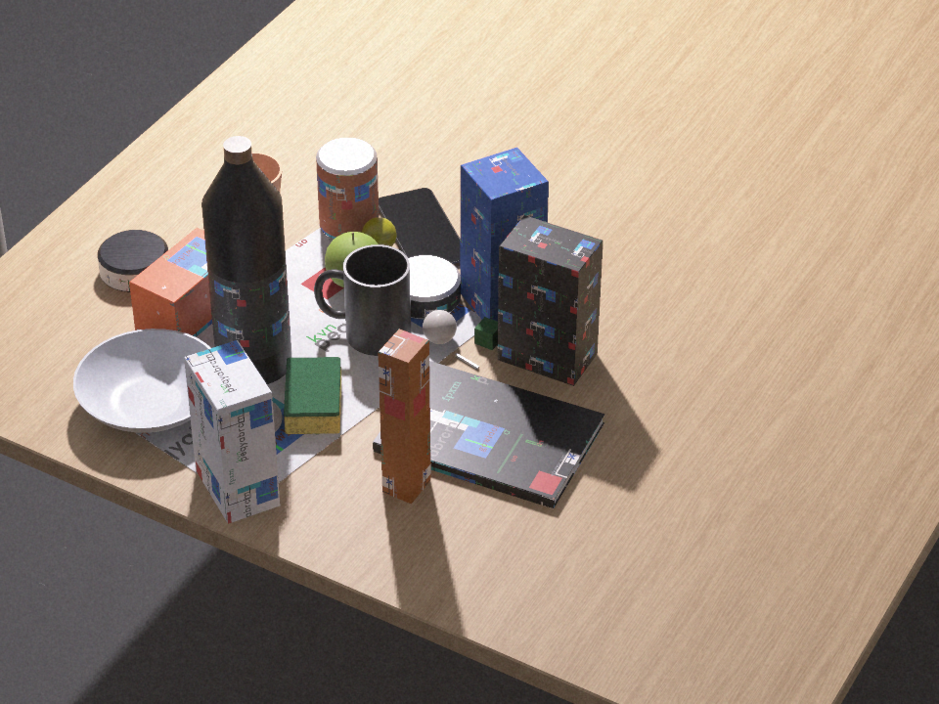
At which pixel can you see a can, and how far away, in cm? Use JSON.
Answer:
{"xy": [346, 186], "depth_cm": 281.5}

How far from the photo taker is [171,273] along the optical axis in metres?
2.71

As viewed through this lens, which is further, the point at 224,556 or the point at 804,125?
the point at 224,556

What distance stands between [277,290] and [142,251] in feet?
0.90

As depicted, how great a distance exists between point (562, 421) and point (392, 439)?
226 millimetres

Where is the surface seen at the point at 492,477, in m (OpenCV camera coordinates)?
(0.025, 0.137, 2.550)

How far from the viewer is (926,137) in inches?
119.90

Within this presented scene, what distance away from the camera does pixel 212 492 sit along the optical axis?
253.4 centimetres

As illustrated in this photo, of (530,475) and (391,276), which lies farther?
(391,276)

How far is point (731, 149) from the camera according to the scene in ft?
9.93

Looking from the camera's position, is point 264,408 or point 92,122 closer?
point 264,408

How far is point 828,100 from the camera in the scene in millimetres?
3107

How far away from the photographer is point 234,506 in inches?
98.47

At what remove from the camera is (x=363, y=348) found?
2717 mm

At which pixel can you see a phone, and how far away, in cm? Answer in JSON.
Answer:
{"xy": [421, 225], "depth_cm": 289.1}

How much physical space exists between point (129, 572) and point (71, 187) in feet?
3.11

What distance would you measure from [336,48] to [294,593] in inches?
31.27

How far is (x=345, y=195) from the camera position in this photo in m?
2.82

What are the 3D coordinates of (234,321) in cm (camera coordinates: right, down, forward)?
(-26.3, -3.4, 261.6)
